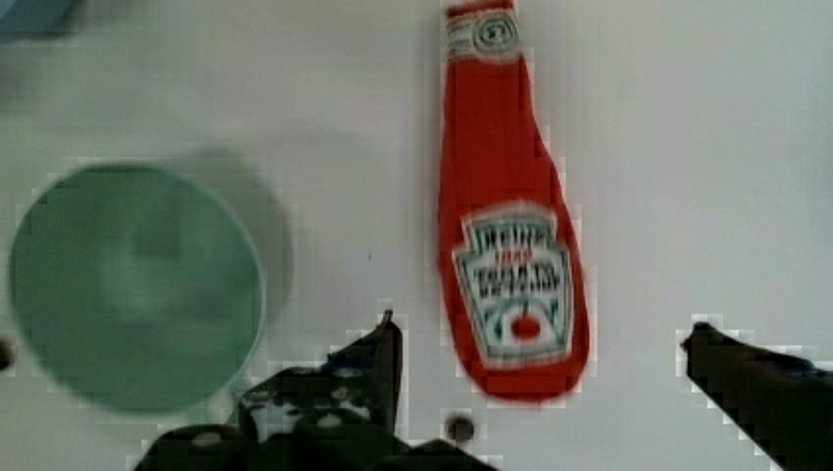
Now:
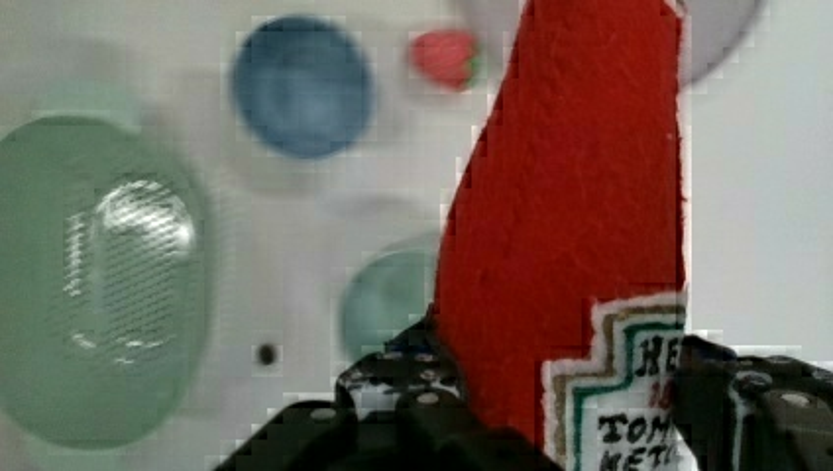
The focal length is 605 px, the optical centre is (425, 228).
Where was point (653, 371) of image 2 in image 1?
moved
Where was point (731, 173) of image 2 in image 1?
out of view
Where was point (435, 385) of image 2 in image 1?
on the gripper
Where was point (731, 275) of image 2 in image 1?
out of view
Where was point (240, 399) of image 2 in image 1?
out of view
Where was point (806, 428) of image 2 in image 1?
on the gripper
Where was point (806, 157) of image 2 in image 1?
out of view
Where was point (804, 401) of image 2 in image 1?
on the gripper
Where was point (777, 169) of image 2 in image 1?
out of view
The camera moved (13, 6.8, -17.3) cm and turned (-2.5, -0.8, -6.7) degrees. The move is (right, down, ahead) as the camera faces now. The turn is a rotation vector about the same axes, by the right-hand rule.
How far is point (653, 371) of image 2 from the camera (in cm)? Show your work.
Same point in image 1: it moved, so can't triangulate
Depth ≈ 14.2 cm
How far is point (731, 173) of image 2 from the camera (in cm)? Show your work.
Same point in image 1: out of view, so can't triangulate
Depth ≈ 51.6 cm
